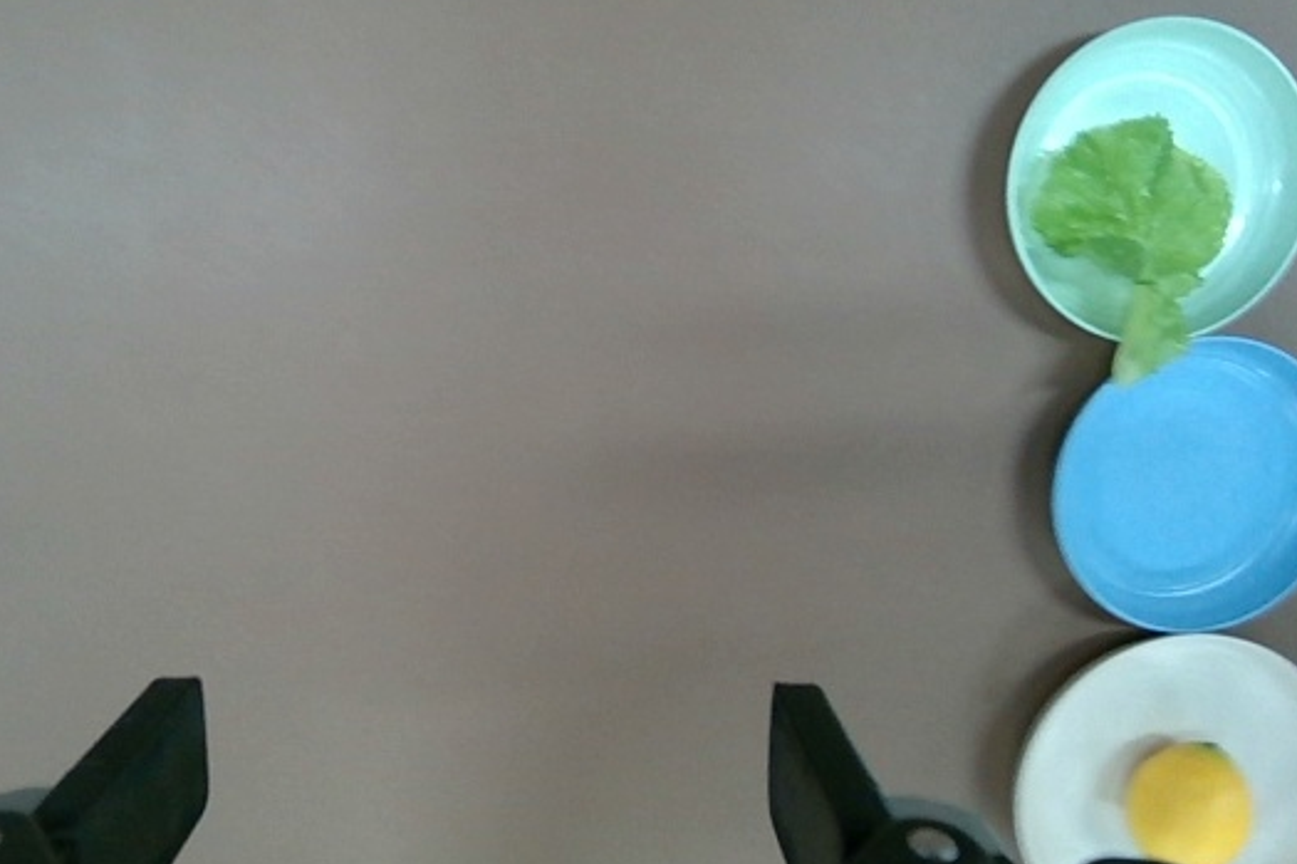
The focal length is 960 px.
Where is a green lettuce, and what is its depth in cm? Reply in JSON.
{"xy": [1129, 204], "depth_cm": 59.1}
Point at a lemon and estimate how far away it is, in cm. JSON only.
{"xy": [1186, 803], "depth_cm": 62.8}
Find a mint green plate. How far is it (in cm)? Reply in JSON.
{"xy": [1196, 73], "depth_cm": 59.4}
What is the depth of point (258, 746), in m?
0.631
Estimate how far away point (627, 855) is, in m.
0.657
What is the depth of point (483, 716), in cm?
63.7
